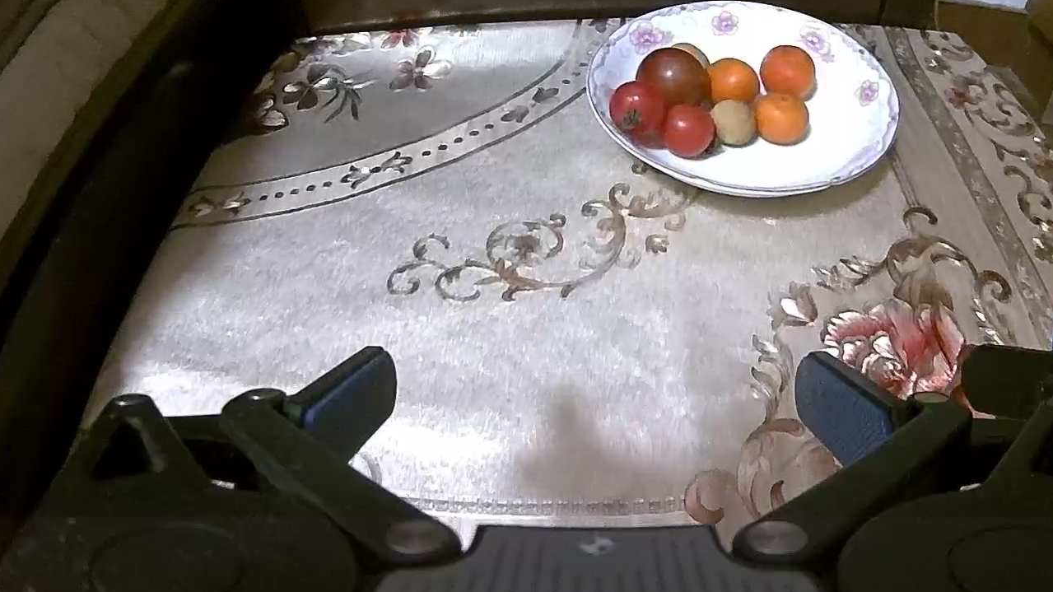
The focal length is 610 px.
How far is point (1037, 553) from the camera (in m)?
0.045
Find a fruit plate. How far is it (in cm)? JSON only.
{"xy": [852, 103], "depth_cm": 34.3}
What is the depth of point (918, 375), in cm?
23.9
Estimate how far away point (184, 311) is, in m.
0.268
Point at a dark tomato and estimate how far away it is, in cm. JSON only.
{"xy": [687, 129], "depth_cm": 31.5}
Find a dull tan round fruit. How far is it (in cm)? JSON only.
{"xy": [733, 118], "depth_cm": 32.4}
